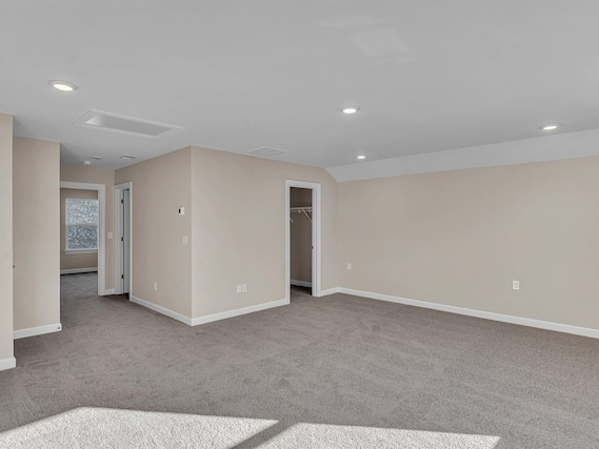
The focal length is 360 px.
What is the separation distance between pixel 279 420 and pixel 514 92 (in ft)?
9.89

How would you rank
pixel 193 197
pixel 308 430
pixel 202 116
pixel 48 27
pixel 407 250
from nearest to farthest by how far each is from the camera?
pixel 48 27
pixel 308 430
pixel 202 116
pixel 193 197
pixel 407 250

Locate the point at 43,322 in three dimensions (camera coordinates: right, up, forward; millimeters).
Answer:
(-3170, -1213, 4552)

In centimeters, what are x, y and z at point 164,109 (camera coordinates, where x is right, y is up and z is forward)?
(-121, 103, 328)

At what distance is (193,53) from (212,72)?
0.28m

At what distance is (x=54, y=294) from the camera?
4.66 m

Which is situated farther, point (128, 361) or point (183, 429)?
point (128, 361)

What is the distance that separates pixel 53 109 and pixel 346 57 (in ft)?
8.91

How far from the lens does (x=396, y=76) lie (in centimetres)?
251

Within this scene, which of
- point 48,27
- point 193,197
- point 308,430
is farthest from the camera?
point 193,197

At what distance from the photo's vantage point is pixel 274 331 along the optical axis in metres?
4.52

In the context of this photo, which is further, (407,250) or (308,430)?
(407,250)

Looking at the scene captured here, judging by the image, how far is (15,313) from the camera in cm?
437

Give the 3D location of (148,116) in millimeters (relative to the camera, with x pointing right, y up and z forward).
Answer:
(-1425, 1028, 3463)

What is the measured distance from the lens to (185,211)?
16.1 feet

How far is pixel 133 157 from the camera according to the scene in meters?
5.56

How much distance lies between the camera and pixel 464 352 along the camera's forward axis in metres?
3.78

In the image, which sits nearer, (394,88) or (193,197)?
(394,88)

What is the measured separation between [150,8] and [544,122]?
3724 millimetres

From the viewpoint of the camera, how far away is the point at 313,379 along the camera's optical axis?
3171 mm

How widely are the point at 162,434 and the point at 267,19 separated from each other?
2542mm

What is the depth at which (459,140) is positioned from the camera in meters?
4.44

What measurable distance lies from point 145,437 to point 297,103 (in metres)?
2.69
